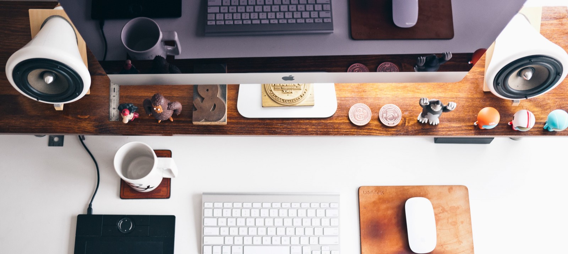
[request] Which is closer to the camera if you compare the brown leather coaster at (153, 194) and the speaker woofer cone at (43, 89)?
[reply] The speaker woofer cone.
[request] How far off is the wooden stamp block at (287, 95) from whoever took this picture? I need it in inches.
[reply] ~30.5 in.
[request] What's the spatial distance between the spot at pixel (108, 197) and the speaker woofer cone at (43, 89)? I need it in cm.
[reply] ~24.8 cm.
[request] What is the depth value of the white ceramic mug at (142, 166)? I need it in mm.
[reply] ~821 mm.
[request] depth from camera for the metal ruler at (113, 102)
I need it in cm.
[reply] ~77.0 cm.
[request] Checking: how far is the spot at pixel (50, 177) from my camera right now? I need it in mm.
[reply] ~838 mm.
